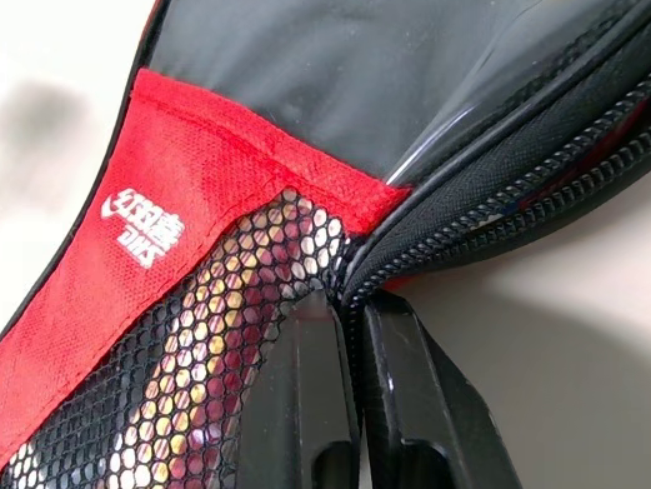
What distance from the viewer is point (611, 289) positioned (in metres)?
0.090

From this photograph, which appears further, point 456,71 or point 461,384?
point 456,71

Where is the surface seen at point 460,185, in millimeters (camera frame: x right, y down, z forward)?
(20, -9, 76)

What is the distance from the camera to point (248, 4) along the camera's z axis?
136 millimetres

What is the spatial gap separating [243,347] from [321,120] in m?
0.052

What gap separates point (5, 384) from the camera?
5.64 inches

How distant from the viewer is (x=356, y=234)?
0.291 feet

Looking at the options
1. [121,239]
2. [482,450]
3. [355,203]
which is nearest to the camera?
[482,450]

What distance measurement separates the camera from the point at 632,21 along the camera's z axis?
6.8 cm

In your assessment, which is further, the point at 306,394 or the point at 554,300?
the point at 554,300

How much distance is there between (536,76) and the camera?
0.074m

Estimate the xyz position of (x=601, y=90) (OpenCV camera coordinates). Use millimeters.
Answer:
(37, -21, 68)

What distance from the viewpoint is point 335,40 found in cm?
11.4

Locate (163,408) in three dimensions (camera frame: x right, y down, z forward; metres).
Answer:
(-0.035, 0.035, 0.103)

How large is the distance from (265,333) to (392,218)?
0.035 m

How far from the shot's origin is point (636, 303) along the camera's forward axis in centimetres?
8.8

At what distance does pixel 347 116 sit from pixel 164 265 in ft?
0.182

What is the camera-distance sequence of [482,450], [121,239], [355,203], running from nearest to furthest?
1. [482,450]
2. [355,203]
3. [121,239]

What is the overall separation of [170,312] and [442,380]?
68 mm

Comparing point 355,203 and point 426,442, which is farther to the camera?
point 355,203

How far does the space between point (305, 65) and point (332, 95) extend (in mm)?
13

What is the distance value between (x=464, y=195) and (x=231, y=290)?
0.172 ft

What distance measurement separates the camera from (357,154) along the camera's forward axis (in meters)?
0.101
